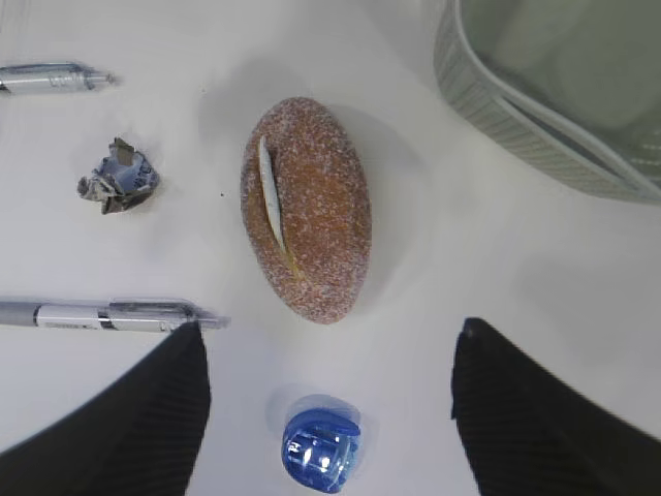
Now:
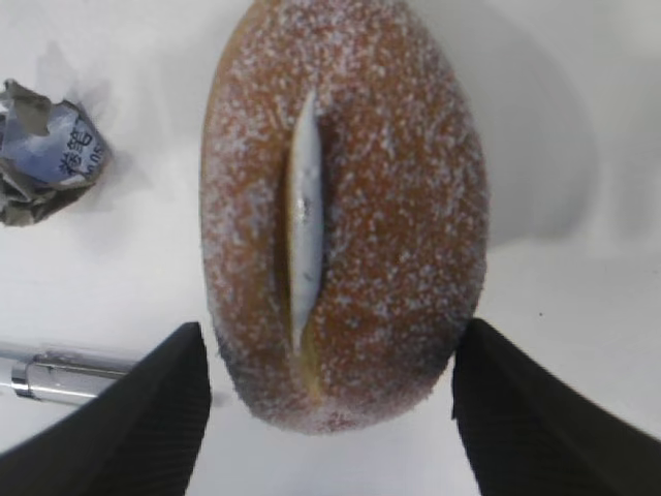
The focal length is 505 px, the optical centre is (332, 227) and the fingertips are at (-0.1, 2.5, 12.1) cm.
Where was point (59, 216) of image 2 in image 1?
[130, 214]
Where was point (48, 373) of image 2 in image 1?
[121, 312]
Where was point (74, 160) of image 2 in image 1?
[142, 181]
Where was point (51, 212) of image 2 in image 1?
[131, 206]
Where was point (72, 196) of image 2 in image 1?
[141, 200]
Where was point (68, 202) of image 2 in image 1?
[139, 202]
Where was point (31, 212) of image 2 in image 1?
[122, 205]
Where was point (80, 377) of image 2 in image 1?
[143, 311]
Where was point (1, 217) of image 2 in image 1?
[106, 206]
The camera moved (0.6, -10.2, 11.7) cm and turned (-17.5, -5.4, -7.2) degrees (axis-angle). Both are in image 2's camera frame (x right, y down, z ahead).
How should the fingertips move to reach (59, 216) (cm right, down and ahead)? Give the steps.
Same point in image 1: (130, 214)
Lens distortion: small
Without the rotation = (130, 214) rotated by (17.5, 5.4, 7.2) degrees = (186, 33)
Shift in y = 33 - 216 = -183 px
Pixels from centre = 33 - 227 = -194 px
Depth = (focal length * move down - pixels from centre * move ahead) / shift = (505 * (-10.2) - (-194) * 11.7) / (-183) = (-5151 - (-2269.8)) / (-183) = -2881.2 / (-183) = 15.7 cm
Right of the camera = (x - centre x) * depth / focal length = (59 - 332) * 15.7 / 505 = -8.5 cm
Down from the camera = (y - centre y) * depth / focal length = (216 - 227) * 15.7 / 505 = -0.3 cm
From the fingertips = (right, down, depth) - fingertips = (-8.5, -0.3, 15.7) - (-0.1, 2.5, 12.1) = (-8.4, -2.8, 3.6) cm
Is that point where the fingertips would close? no
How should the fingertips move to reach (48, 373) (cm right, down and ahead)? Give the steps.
Same point in image 1: (121, 312)
Lens distortion: small
Without the rotation = (121, 312) rotated by (17.5, 5.4, 7.2) degrees = (176, 133)
Shift in y = 133 - 373 = -240 px
Pixels from centre = 133 - 227 = -94 px
Depth = (focal length * move down - pixels from centre * move ahead) / shift = (505 * (-10.2) - (-94) * 11.7) / (-240) = (-5151 - (-1099.8)) / (-240) = -4051.2 / (-240) = 16.9 cm
Right of the camera = (x - centre x) * depth / focal length = (48 - 332) * 16.9 / 505 = -9.5 cm
Down from the camera = (y - centre y) * depth / focal length = (373 - 227) * 16.9 / 505 = 4.9 cm
From the fingertips = (right, down, depth) - fingertips = (-9.5, 4.9, 16.9) - (-0.1, 2.5, 12.1) = (-9.4, 2.4, 4.8) cm
Is that point where the fingertips would close? no
